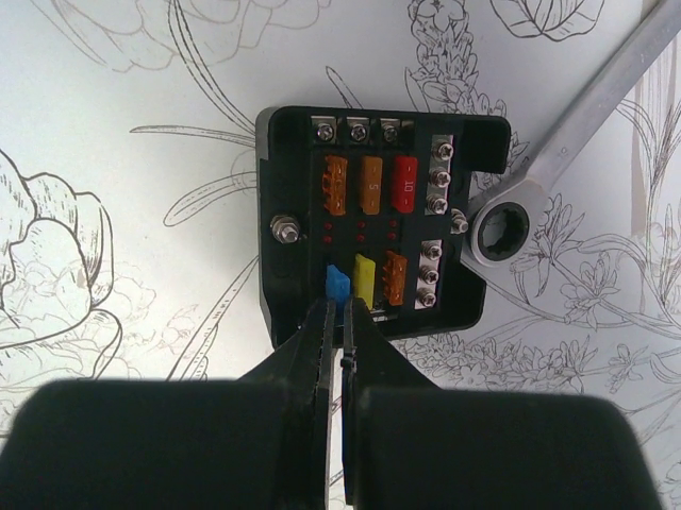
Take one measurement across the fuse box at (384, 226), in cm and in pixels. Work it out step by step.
Real span ≈ 8.0 cm
Edge pixels: (259, 226), (466, 226)
Span in pixels = 466 - 259 = 207 px
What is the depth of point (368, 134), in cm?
14.1
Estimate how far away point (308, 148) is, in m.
0.135
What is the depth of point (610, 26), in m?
0.188
